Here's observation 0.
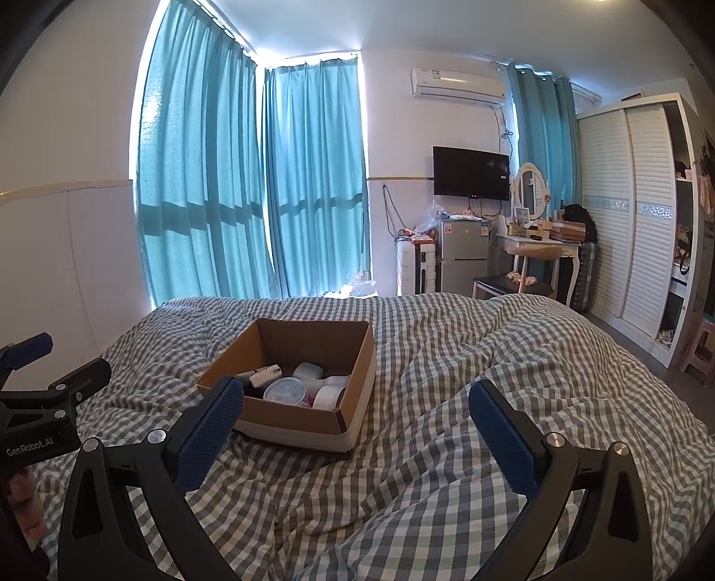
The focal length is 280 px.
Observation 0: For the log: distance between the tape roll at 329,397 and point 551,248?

5.4 feet.

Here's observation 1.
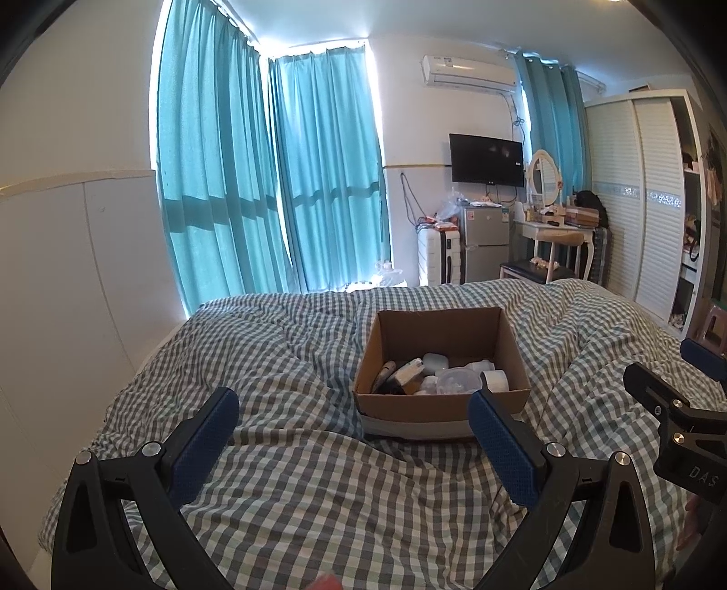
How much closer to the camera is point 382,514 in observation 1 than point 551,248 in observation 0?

3.7 feet.

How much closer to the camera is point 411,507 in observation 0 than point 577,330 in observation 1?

0.9 feet.

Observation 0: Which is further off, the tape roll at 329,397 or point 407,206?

Point 407,206.

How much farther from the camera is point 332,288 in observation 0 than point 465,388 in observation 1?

7.6 feet.

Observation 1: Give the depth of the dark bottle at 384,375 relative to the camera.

1.4 feet.

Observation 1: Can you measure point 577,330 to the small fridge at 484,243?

5.4 feet.

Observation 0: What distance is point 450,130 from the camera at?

6.6 feet.

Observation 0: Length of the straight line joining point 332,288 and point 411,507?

8.2 feet.

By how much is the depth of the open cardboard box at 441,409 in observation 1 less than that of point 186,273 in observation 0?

3.1 feet.

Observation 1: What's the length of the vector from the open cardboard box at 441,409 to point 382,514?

0.5 feet.

